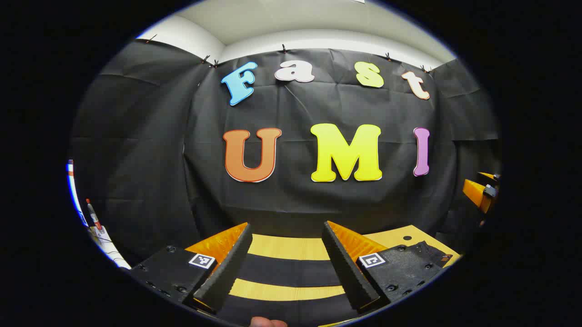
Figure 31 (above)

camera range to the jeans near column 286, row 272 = 373 mm
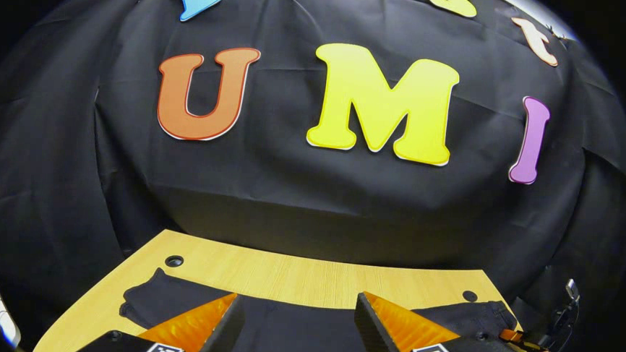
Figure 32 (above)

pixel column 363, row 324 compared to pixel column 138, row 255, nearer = pixel column 363, row 324
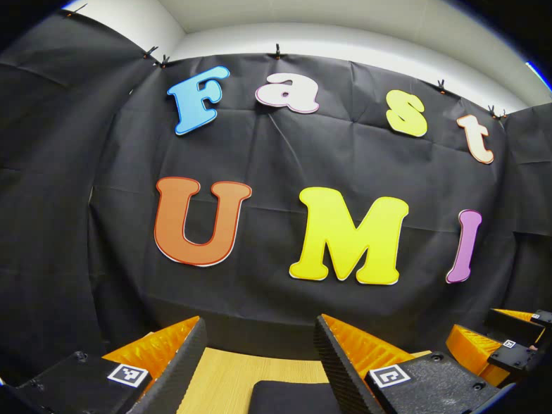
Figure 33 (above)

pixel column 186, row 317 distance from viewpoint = 581 mm
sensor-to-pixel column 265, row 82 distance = 742 mm
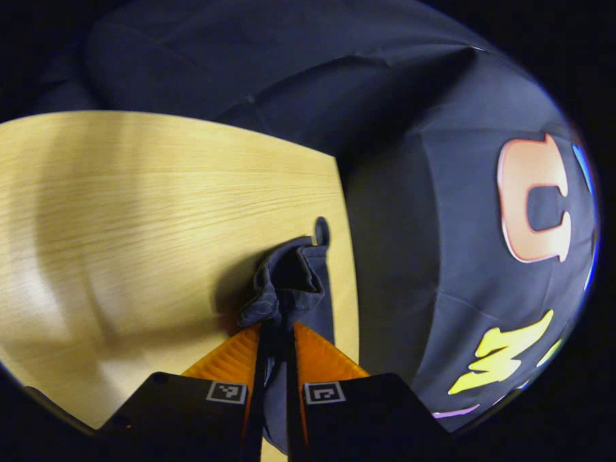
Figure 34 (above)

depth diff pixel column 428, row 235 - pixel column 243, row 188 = 159 mm
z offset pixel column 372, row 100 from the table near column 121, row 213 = 238 mm
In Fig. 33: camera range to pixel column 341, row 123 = 676 mm
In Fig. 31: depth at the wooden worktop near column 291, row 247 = 563 mm
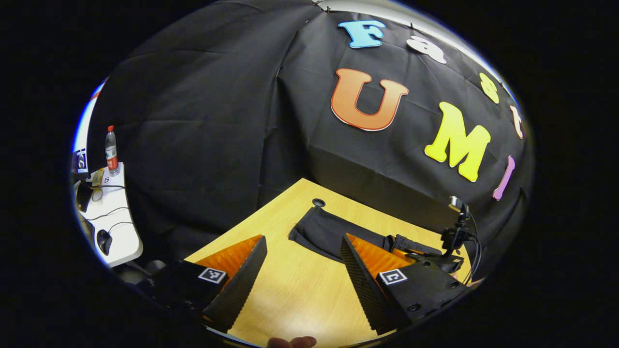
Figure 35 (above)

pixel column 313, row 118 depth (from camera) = 605 mm
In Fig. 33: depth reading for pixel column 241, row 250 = 621 mm
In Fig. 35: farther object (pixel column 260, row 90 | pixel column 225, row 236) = pixel column 260, row 90
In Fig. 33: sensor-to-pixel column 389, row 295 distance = 563 mm
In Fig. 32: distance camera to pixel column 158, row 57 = 501 mm
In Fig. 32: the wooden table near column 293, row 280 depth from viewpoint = 506 mm
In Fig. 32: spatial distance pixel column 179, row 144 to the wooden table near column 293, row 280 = 504 mm
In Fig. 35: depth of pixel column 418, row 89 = 411 mm
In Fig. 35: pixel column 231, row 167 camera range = 654 mm
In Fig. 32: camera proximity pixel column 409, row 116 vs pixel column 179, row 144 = pixel column 409, row 116
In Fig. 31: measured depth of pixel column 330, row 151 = 613 mm
